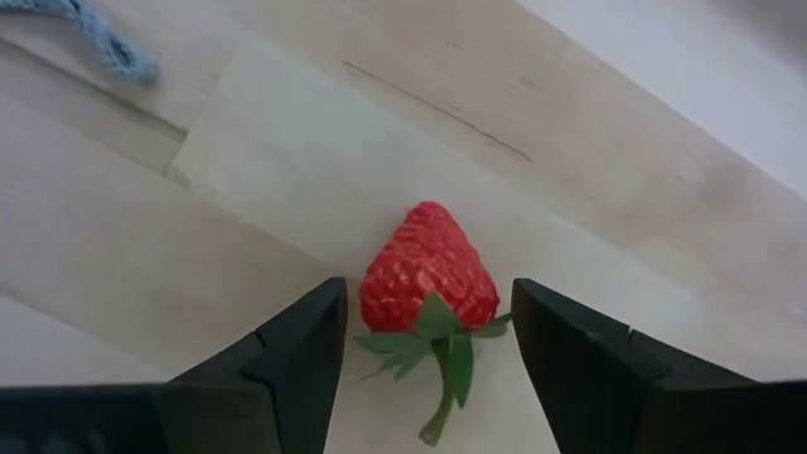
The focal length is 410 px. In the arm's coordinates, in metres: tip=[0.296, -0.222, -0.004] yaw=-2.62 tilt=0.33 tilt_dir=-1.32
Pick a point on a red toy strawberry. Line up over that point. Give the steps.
Red toy strawberry: at (426, 291)
Where the gripper would land: (439, 294)
Gap right in the image ≈ -0.006 m
Gap up in the image ≈ 0.003 m
Image right, in the arm's axes = (cos(yaw), sin(yaw)) = (cos(-2.62), sin(-2.62)) = (-0.867, -0.498)
Image up, in the arm's axes = (-sin(yaw), cos(yaw)) = (0.498, -0.867)
Move = gap right · image right + gap up · image up = -0.006 · (-0.867, -0.498) + 0.003 · (0.498, -0.867) = (0.007, 0.000) m
New position = tip + move = (0.296, -0.222) + (0.007, 0.000) = (0.303, -0.222) m
Length of the move = √(0.007² + 0.000²) = 0.007 m
Lined up before moving (within 0.02 m)? 0.007 < 0.02, so yes
